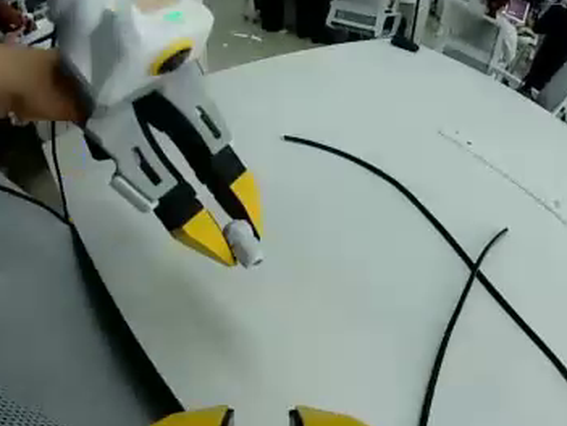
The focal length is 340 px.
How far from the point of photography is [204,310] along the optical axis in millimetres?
302

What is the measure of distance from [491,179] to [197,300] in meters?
0.480

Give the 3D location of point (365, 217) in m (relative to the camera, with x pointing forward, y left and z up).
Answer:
(0.402, -0.098, -0.003)

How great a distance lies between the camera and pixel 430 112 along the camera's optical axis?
0.642m

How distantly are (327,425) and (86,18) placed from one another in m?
0.212

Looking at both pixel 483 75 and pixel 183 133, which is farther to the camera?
pixel 483 75

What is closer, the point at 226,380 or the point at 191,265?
the point at 226,380

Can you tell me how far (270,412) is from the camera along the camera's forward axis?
236 mm

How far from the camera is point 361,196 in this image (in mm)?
429

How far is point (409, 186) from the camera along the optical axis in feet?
1.481

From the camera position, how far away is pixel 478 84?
2.790ft

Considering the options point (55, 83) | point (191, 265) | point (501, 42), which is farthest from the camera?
point (501, 42)

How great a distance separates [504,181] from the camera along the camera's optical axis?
0.487 m

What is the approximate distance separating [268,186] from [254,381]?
24.8 centimetres

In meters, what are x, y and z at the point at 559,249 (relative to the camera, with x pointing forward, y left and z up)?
(0.385, -0.412, -0.035)

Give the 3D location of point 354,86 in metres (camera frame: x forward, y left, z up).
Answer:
(0.698, -0.154, 0.278)

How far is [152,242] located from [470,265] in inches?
14.32

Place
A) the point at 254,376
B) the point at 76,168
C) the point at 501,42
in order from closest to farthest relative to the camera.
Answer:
the point at 254,376 → the point at 76,168 → the point at 501,42

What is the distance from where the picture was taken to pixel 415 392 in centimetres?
24.8

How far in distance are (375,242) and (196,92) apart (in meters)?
0.249

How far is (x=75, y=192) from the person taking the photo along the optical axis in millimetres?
423

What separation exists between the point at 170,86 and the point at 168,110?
0.017m
